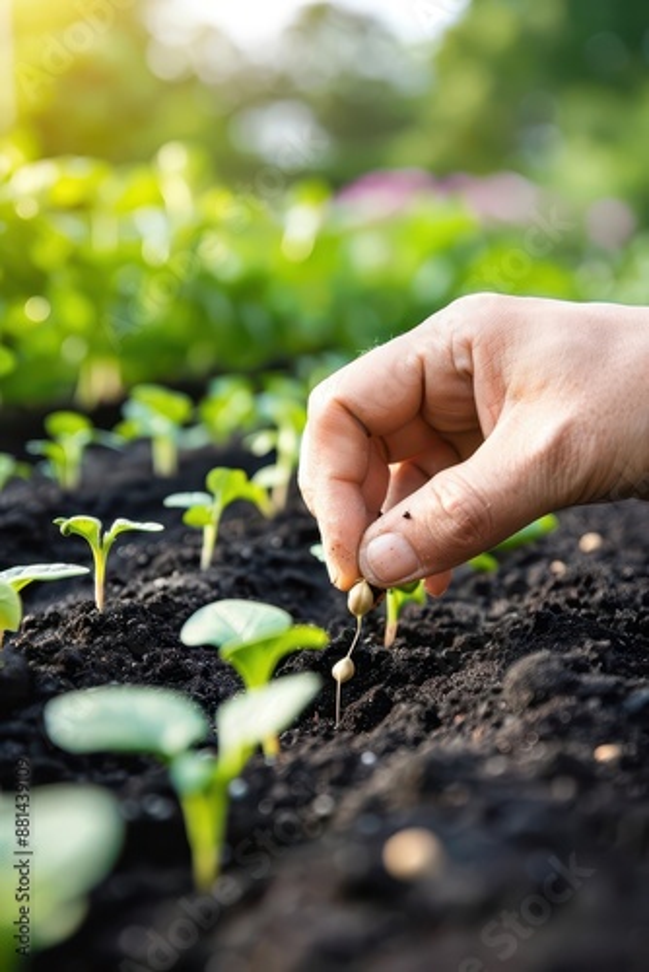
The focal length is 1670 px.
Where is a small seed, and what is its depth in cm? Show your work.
Pixel: (412, 854)
Endpoints: (383, 858), (444, 850)
Size in pixels = sqrt((444 - 383)^2 + (858 - 850)^2) = 62 px
Real size ≈ 1.0 cm
Depth = focal length * real size / size in pixels = 1670 * 1.0 / 62 = 26.9 cm
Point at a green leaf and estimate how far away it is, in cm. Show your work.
Pixel: (125, 720)
Endpoints: (45, 718), (206, 722)
Size in pixels = sqrt((206 - 45)^2 + (722 - 718)^2) = 161 px
Real size ≈ 2.9 cm
Depth = focal length * real size / size in pixels = 1670 * 2.9 / 161 = 30.1 cm
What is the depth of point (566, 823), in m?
0.28
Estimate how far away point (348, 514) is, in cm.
41.8
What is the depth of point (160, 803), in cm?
31.1
